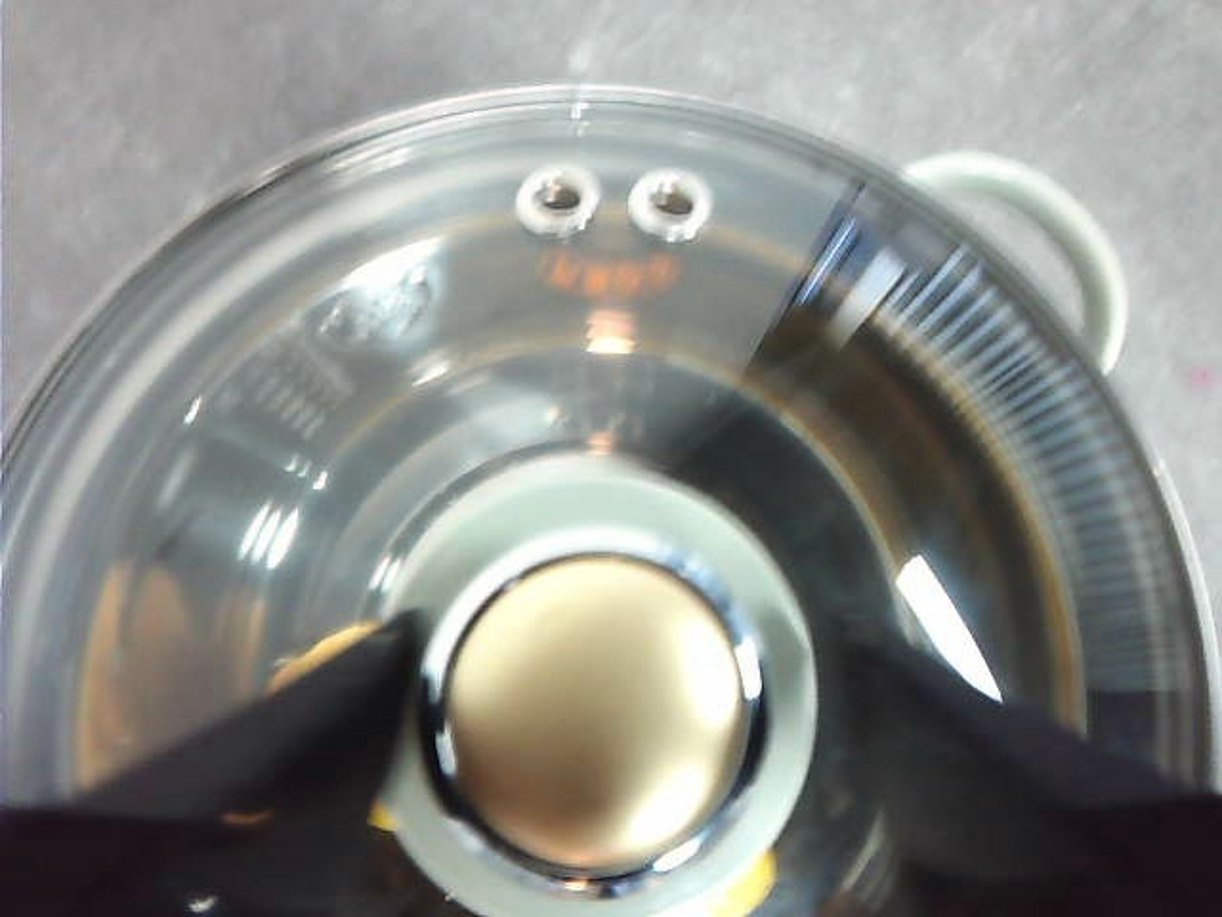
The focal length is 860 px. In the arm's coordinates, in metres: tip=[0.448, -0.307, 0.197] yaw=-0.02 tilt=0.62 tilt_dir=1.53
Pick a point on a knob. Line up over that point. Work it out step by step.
Knob: at (594, 715)
Where the gripper would land: (624, 635)
Offset right in the image: about -0.004 m
Offset up in the image: about -0.011 m
Image right, in the arm's axes = (cos(yaw), sin(yaw)) = (cos(-0.02), sin(-0.02)) = (1.000, -0.020)
Image up, in the arm's axes = (-sin(yaw), cos(yaw)) = (0.020, 1.000)
Move = offset right * image right + offset up * image up = -0.004 * (1.000, -0.020) + (-0.011) * (0.020, 1.000) = (-0.004, -0.011) m
New position = tip + move = (0.448, -0.307) + (-0.004, -0.011) = (0.444, -0.318) m
Length of the move = sqrt((-0.004)^2 + (-0.011)^2) = 0.012 m
Lined up already (within 0.02 m)? 0.012 < 0.02, so yes
